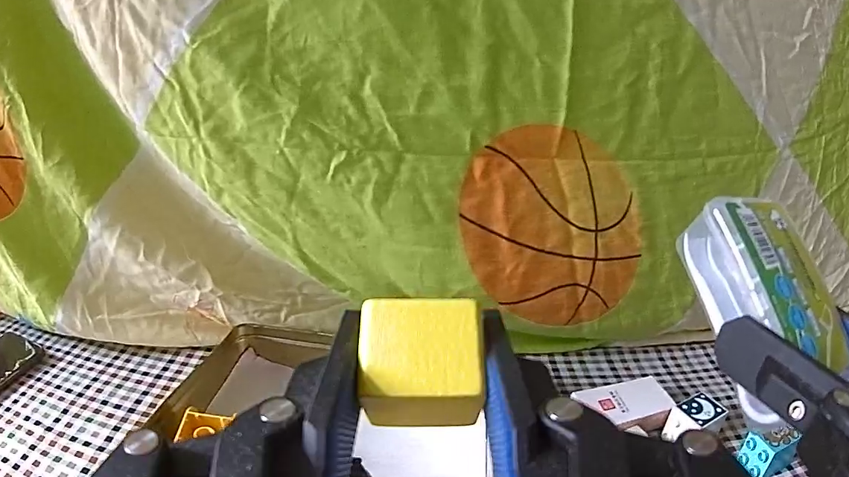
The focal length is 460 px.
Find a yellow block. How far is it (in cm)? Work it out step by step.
Location: (421, 359)
Endpoints: (358, 363), (482, 361)
Size in pixels = sqrt((482 - 358)^2 + (363 - 361)^2) = 124 px
Physical size: about 2.7 cm
Depth = focal length * physical size / size in pixels = 460 * 2.7 / 124 = 10.0 cm
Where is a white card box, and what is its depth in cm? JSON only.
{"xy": [624, 404], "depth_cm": 28.3}
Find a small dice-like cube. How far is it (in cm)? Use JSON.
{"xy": [702, 411], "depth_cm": 25.9}
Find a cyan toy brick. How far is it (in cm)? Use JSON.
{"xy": [765, 452], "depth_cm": 20.8}
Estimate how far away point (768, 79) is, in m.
0.305
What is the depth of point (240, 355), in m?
0.326
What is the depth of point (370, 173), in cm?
30.1
